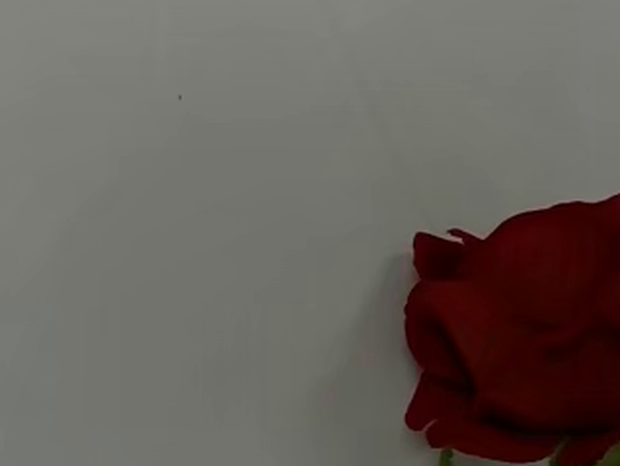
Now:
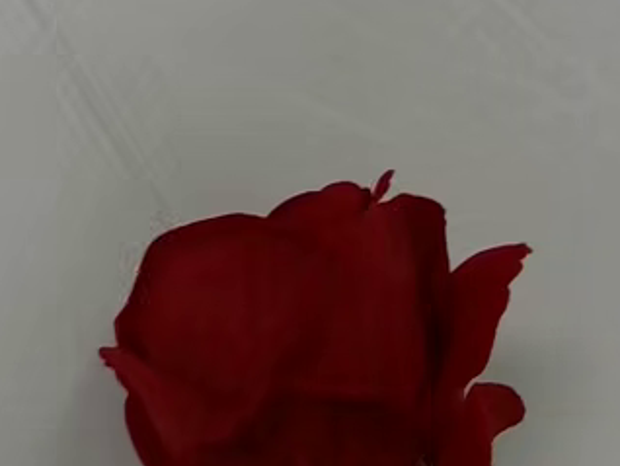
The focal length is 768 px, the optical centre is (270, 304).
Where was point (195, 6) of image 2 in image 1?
[447, 40]
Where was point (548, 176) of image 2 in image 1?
out of view
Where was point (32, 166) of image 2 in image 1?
[334, 143]
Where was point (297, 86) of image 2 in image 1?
[512, 112]
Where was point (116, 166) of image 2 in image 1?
[390, 152]
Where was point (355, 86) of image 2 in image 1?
[551, 118]
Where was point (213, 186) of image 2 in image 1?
[454, 177]
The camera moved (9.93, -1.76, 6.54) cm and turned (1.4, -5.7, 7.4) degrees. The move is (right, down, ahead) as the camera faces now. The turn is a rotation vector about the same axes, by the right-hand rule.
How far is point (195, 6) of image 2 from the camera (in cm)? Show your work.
In image 1: (447, 40)
Lens distortion: small
Without the rotation = (447, 40) rotated by (-1.4, 5.7, -7.4) degrees = (492, 28)
Disparity in x = 492 - 195 = 297 px
Pixels from centre = 492 - 270 = 222 px
Depth = (focal length * move right - pixels from centre * move ahead) / disparity = (768 * 9.93 - 222 * 6.54) / 297 = (7626.24 - 1451.88) / 297 = 6174.36 / 297 = 20.8 cm
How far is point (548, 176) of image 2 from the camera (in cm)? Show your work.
In image 1: out of view, so can't triangulate
Estimated depth ~ 21.1 cm
